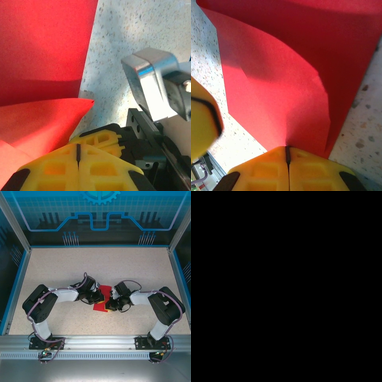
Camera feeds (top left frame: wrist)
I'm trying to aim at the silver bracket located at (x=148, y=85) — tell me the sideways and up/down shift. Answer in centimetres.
Right 4.1 centimetres, up 3.6 centimetres

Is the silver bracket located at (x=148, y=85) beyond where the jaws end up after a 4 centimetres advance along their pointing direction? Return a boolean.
False

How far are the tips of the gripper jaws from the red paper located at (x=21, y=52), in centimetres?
6.6 centimetres

